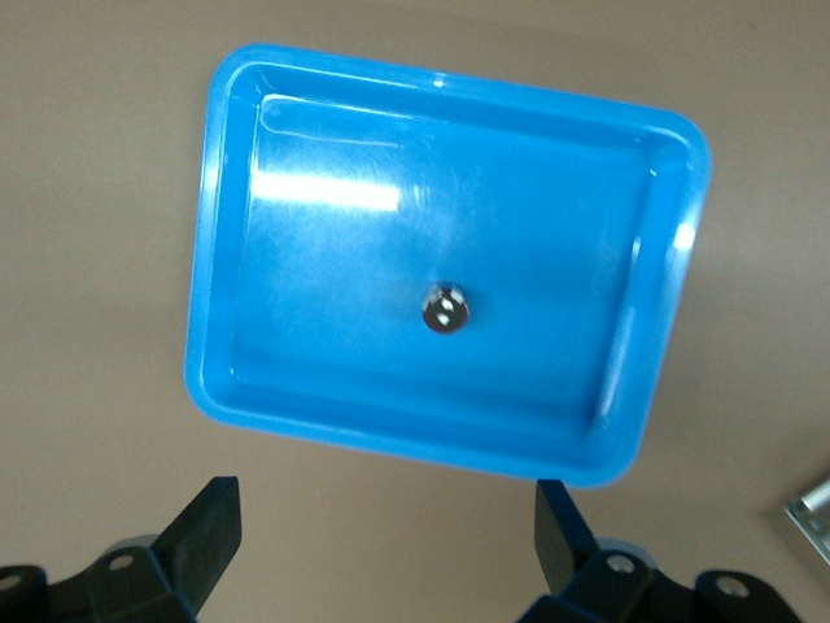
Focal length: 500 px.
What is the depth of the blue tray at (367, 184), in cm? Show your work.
Physical size ≈ 33.5 cm
Opposite edges: (198, 224), (674, 308)
Size in pixels = √((674 - 198)² + (308 - 224)²) = 483 px
Depth = focal length × physical size / size in pixels = 500 × 33.5 / 483 = 34.7 cm
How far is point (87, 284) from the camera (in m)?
0.38
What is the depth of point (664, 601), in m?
0.10
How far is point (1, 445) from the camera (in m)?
0.41
